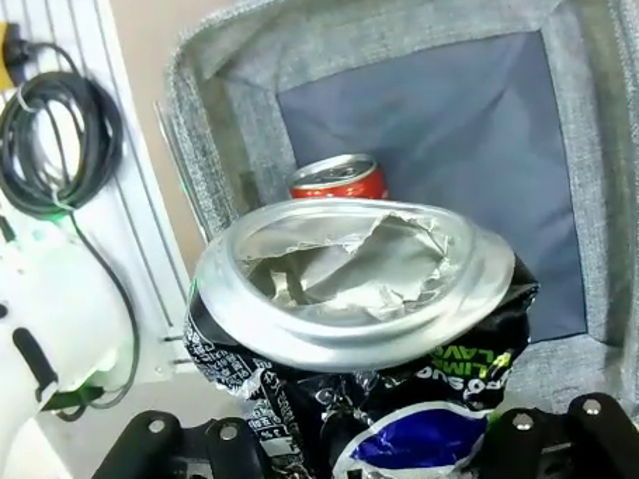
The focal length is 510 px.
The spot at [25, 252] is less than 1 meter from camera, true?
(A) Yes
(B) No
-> A
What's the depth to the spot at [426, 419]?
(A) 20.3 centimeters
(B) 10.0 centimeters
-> B
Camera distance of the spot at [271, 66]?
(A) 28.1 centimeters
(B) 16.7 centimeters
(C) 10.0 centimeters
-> A
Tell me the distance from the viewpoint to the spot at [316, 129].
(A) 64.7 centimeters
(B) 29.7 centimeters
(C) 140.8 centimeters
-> B
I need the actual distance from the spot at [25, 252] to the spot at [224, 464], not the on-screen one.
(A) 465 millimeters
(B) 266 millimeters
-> A
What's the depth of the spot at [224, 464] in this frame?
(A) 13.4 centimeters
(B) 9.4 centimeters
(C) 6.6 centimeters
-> B
